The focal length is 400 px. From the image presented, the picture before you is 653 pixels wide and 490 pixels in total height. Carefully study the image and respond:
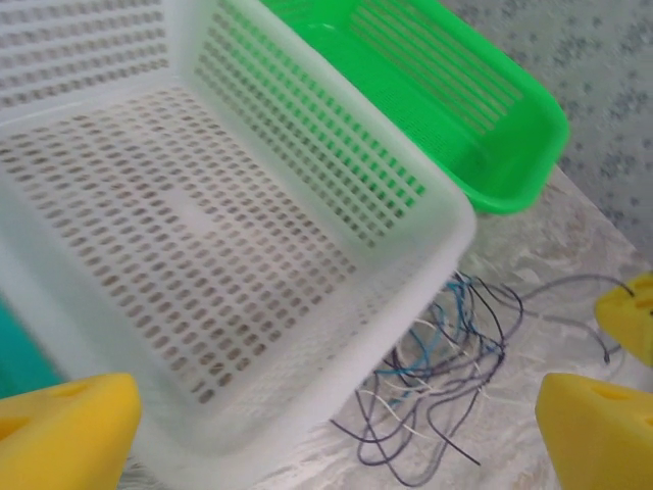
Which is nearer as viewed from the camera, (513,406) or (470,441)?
(470,441)

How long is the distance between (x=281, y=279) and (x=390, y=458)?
156 mm

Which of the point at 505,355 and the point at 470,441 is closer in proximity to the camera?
the point at 470,441

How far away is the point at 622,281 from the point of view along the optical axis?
50.3 cm

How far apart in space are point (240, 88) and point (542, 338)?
1.258ft

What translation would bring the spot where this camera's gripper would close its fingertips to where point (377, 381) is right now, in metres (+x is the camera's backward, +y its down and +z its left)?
(-0.222, 0.072, -0.035)

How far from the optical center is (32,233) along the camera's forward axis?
0.873ft

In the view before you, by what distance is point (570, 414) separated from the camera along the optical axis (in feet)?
0.268

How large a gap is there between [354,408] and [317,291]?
0.309 ft

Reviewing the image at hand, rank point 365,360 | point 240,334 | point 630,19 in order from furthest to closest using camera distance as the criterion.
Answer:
1. point 630,19
2. point 240,334
3. point 365,360

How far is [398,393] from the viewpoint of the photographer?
1.038 ft

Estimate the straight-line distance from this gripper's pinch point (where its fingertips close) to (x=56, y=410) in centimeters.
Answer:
5.6

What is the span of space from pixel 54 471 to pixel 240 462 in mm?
118

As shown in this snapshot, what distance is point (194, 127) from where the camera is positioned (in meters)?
0.374

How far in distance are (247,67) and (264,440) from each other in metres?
0.307

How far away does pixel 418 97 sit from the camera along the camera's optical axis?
21.20 inches

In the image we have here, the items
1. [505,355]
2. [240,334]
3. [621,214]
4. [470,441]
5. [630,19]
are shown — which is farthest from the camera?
[621,214]

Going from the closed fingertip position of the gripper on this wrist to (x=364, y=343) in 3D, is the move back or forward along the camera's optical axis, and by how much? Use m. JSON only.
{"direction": "forward", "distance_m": 0.119}

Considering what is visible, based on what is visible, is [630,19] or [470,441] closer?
[470,441]

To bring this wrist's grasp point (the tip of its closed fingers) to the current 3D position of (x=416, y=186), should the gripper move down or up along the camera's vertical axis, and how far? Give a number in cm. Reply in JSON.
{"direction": "up", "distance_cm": 7.9}

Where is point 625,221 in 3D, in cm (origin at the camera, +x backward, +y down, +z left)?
(-61.6, -3.8, -45.8)

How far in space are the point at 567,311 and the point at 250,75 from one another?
410mm

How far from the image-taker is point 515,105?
49.0 centimetres

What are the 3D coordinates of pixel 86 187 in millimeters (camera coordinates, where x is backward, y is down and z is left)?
(-304, -45, 188)

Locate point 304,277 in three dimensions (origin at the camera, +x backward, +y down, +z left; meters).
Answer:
(-0.332, 0.026, 0.022)

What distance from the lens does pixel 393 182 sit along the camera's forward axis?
12.28 inches

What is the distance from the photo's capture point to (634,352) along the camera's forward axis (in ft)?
0.742
